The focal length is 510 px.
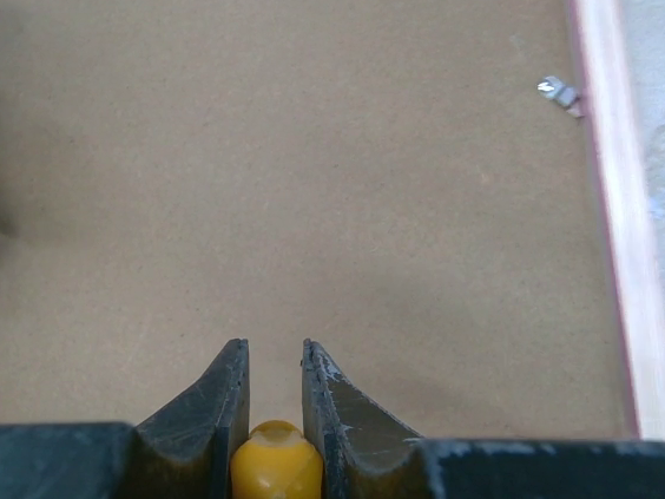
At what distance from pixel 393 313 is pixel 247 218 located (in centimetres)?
7.8

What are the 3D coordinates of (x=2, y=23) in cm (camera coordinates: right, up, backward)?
(-17.4, 12.0, -25.7)

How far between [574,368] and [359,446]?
0.568ft

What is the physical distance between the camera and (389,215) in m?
0.227

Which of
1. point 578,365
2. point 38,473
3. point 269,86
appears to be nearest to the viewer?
point 38,473

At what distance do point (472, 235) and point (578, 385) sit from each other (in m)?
0.074

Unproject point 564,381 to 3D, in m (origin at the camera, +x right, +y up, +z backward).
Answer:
(0.094, -0.054, -0.216)

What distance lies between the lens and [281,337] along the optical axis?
230 millimetres

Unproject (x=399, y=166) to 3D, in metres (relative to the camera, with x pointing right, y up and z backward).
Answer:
(0.028, 0.036, -0.228)

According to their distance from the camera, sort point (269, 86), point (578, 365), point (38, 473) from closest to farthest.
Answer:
1. point (38, 473)
2. point (578, 365)
3. point (269, 86)

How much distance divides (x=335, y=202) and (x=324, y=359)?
4.60 inches

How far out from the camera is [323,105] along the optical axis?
0.233 m

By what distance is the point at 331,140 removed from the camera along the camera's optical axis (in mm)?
232

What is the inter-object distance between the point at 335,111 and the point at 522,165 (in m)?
0.083

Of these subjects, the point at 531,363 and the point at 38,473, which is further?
the point at 531,363

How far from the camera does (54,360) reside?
24.9cm

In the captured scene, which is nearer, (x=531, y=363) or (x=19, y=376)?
(x=531, y=363)

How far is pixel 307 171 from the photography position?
0.232 m

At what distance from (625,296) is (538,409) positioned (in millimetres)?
58

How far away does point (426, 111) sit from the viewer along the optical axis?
0.229m

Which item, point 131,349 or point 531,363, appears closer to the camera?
point 531,363

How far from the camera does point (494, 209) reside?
223mm

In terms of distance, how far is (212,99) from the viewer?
0.785 feet
